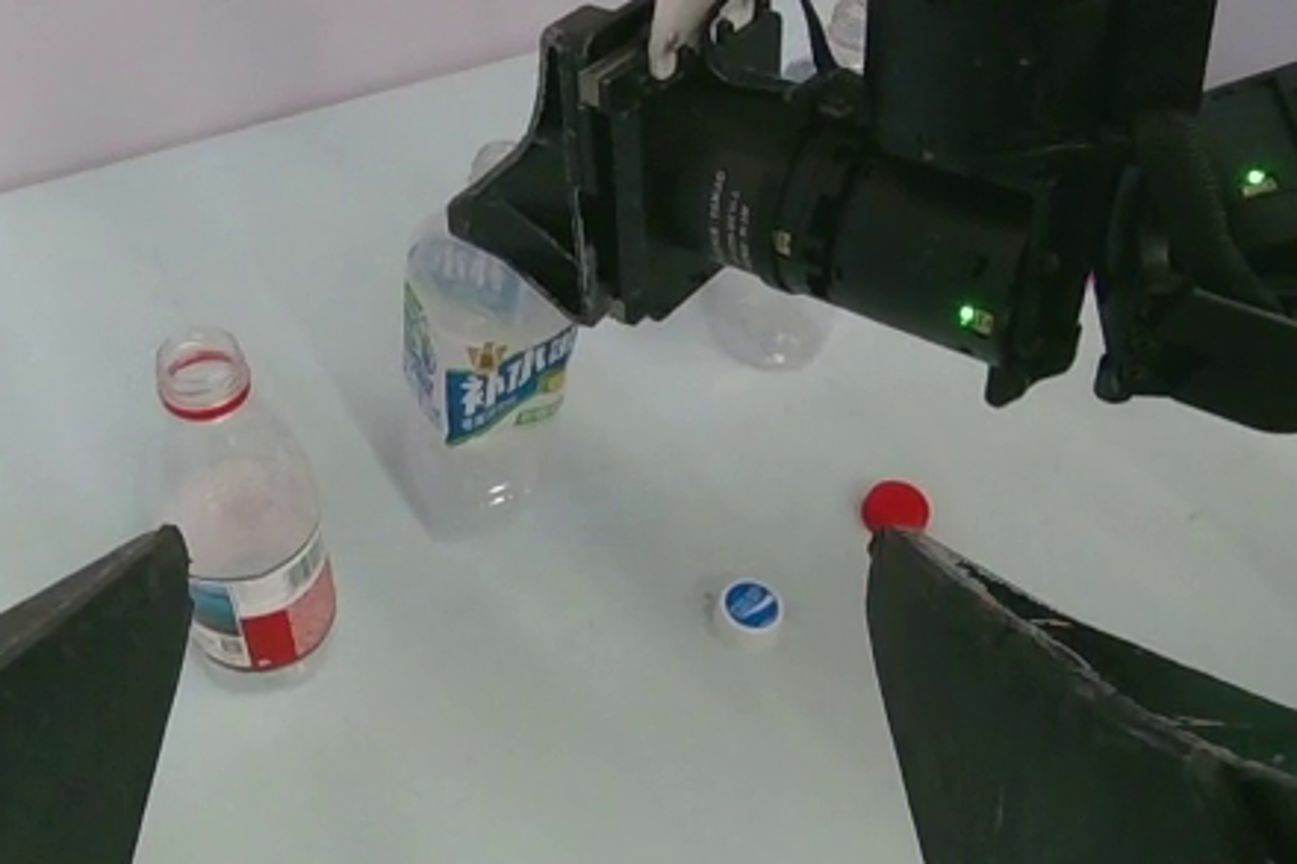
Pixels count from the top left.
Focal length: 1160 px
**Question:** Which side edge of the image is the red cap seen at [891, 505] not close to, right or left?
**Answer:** Left.

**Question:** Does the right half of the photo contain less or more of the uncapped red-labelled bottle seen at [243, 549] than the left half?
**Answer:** Less.

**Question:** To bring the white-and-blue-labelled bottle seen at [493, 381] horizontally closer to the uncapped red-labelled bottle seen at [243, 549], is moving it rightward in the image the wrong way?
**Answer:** Yes.

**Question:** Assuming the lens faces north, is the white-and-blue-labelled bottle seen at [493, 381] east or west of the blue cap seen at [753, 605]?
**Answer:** West.

